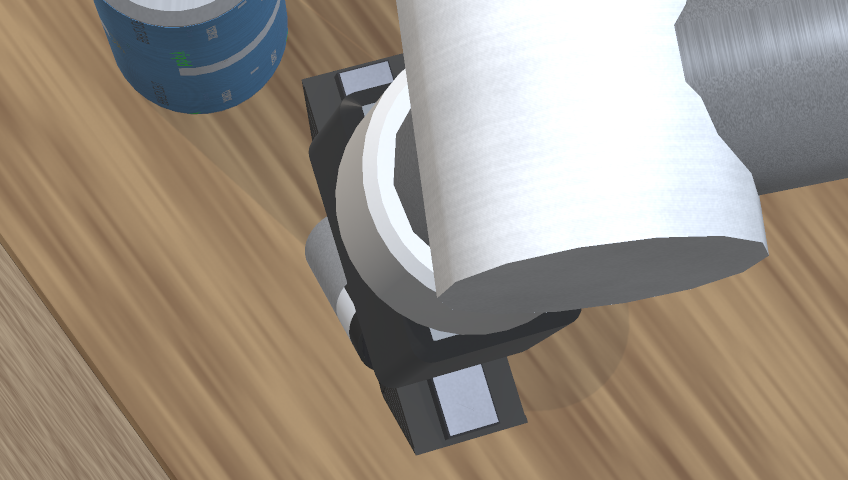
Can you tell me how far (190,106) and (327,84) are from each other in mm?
240

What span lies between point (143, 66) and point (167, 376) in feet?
0.378

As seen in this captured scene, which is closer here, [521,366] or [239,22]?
[239,22]

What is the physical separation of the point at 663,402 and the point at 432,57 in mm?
442

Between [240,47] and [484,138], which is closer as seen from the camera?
[484,138]

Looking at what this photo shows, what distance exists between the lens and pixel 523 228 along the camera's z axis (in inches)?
22.10

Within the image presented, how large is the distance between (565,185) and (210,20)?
37.1 cm

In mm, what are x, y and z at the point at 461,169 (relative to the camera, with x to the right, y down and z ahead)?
(8, -15, 573)

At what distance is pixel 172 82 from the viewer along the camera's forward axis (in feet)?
3.214

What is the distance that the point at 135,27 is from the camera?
3.019 ft

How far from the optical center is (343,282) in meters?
0.827

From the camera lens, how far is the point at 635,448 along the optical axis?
3.284 feet

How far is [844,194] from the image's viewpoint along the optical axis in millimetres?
1021

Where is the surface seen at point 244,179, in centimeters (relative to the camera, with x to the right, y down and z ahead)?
(-6.6, -2.2, 102.0)

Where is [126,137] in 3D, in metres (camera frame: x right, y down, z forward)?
(-0.110, -0.038, 1.023)

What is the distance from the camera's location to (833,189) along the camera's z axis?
1.022 m

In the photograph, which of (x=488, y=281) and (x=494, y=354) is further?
(x=494, y=354)

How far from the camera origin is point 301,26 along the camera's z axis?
1.033 m

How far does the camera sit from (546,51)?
0.565m

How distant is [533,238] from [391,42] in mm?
478

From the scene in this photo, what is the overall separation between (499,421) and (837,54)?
0.735ft

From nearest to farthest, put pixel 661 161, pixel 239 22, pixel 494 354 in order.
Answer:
pixel 661 161
pixel 494 354
pixel 239 22

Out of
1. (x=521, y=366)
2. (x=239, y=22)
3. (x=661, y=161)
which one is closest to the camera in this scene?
(x=661, y=161)
